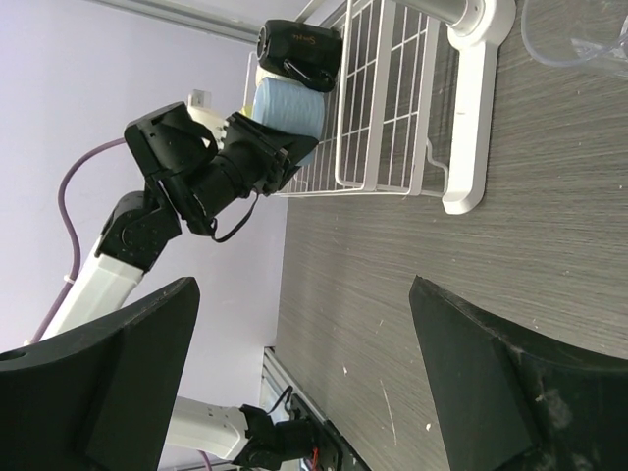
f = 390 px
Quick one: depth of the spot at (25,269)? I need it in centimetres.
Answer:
74
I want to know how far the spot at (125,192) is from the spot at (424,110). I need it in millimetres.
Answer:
648
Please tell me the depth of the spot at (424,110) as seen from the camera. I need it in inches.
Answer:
15
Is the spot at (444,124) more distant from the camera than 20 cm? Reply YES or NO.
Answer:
YES
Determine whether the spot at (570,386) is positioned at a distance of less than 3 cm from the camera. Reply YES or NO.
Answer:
NO
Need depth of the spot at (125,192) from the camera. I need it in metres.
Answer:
0.80
